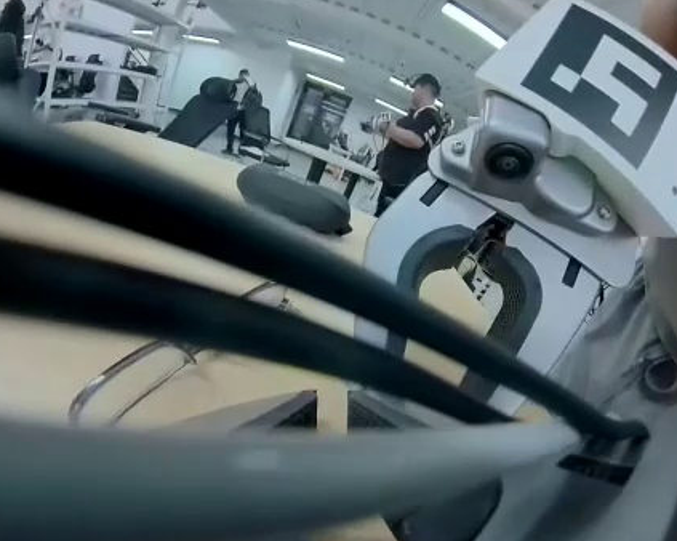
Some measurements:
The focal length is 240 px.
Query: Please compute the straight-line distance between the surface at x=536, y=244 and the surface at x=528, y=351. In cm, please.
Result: 5.1 cm
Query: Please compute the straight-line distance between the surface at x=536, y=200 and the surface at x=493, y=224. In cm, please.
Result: 2.3 cm
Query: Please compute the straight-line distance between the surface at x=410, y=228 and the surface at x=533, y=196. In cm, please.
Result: 6.0 cm
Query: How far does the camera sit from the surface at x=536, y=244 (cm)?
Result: Somewhere near 9.6 cm.
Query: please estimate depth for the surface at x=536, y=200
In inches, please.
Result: Depth: 3.6 in.
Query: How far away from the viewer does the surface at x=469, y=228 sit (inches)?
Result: The camera is 4.1 in from the surface at x=469, y=228.
